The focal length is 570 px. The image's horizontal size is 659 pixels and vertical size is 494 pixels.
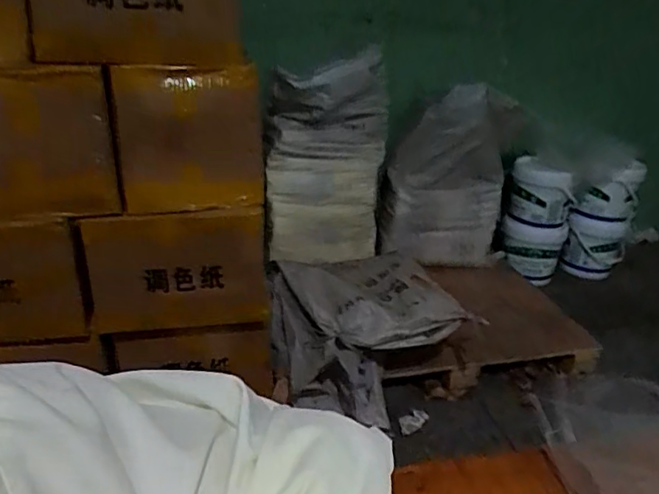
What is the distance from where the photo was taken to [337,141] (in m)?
1.898

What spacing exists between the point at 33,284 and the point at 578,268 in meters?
2.060

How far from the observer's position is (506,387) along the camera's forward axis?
1.664 meters

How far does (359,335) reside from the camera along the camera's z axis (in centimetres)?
148.4

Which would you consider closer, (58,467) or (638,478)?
(58,467)

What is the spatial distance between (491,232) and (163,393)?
1.975m

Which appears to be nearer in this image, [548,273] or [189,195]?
[189,195]

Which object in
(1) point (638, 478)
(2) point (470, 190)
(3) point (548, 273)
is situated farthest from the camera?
(3) point (548, 273)

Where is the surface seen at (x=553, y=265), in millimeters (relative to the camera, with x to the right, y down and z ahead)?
(922, 77, 2330)

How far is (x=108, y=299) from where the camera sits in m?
1.279

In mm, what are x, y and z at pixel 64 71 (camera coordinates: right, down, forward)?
(-469, -310, 1000)

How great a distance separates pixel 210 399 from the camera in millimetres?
305

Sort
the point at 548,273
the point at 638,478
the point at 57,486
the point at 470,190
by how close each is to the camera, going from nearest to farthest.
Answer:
1. the point at 57,486
2. the point at 638,478
3. the point at 470,190
4. the point at 548,273

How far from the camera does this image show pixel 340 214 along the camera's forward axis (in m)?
2.001

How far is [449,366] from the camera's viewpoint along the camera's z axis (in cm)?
165.6

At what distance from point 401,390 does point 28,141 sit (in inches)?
45.41

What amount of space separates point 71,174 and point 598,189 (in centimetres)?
196.2

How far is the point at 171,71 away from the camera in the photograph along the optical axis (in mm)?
1063

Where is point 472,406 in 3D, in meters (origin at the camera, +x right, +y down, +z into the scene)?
(0.418, 0.466, 1.651)

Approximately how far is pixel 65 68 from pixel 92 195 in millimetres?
257

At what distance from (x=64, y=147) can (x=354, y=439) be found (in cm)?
96.4

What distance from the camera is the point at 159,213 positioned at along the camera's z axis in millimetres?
1153

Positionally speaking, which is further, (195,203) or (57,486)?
(195,203)
